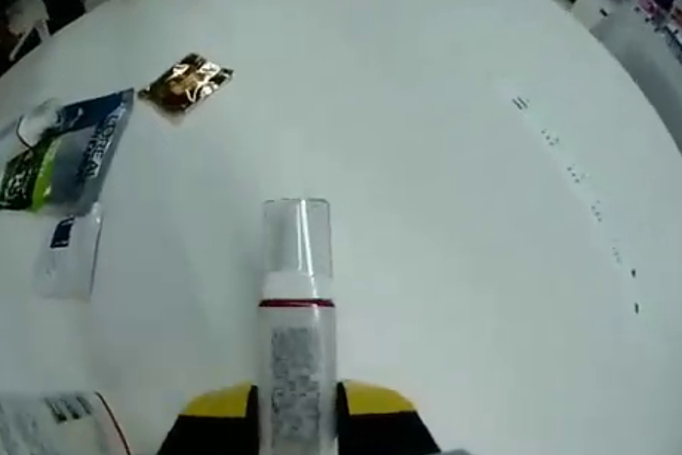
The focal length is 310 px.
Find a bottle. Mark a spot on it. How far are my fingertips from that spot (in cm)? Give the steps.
Where the fingertips would meet: pixel (326, 373), depth ≈ 12.8 cm
Bottle: pixel (297, 387), depth ≈ 9.6 cm
Ahead = object depth - fingertip depth = 9.6 - 12.8 = -3.2 cm
Right of the fingertips ≈ -1.2 cm
Down from the fingertips ≈ -0.9 cm
Total distance = √(ahead² + right² + down²) = √((-3.2)² + (-1.2)² + (-0.9)²) = 3.5 cm
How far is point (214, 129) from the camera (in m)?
0.201
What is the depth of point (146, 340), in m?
0.157
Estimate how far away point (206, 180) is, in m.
0.188
